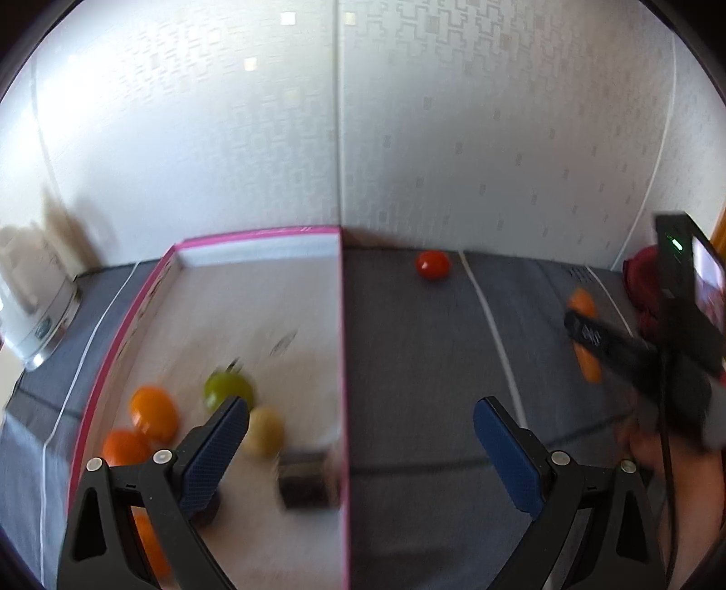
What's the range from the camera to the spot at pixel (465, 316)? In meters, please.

It's about 0.219 meters away.

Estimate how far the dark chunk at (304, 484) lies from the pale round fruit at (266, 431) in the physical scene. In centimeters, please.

Roughly 4.1 centimeters.

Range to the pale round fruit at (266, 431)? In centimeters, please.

The pale round fruit at (266, 431) sits about 13.4 centimeters away.

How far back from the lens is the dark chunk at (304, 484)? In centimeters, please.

I'd estimate 10.5 centimeters.

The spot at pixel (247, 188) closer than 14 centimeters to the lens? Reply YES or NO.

NO

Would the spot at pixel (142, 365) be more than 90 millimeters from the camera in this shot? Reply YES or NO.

YES

